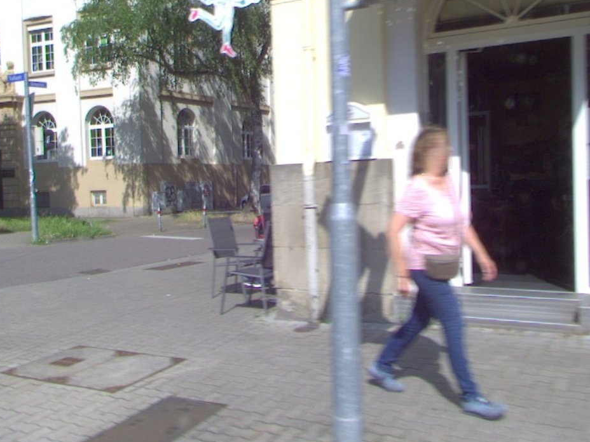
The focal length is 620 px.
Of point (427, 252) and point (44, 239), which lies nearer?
point (427, 252)

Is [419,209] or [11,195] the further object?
[11,195]

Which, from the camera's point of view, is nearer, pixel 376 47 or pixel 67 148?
pixel 376 47

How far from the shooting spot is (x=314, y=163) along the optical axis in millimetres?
6114

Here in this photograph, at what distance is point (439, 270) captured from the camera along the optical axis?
3.77 meters

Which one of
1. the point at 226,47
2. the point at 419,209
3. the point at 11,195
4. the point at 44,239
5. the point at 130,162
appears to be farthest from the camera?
the point at 11,195

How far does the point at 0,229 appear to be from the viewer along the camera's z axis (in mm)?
20851

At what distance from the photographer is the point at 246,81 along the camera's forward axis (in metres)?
21.7

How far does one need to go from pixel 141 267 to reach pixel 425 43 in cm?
823

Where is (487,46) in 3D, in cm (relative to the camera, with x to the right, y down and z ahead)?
(181, -159, 590)

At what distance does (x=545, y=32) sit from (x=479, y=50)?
62 centimetres

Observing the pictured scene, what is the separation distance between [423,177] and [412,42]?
236cm

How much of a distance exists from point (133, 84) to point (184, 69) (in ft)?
14.7

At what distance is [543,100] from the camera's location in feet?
50.0

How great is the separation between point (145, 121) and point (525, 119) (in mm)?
17345

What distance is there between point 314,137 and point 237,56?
115 centimetres

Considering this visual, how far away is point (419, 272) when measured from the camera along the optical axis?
382 centimetres

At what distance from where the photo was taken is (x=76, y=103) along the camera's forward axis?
93.5 feet

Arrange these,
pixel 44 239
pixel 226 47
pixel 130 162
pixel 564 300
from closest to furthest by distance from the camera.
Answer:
pixel 564 300 < pixel 226 47 < pixel 44 239 < pixel 130 162

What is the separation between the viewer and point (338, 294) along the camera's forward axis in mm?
6178

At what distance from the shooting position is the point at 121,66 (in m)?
27.4

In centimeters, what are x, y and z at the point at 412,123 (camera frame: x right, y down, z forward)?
(110, -89, 589)

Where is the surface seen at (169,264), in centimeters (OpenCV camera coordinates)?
(-259, 86, 1280)
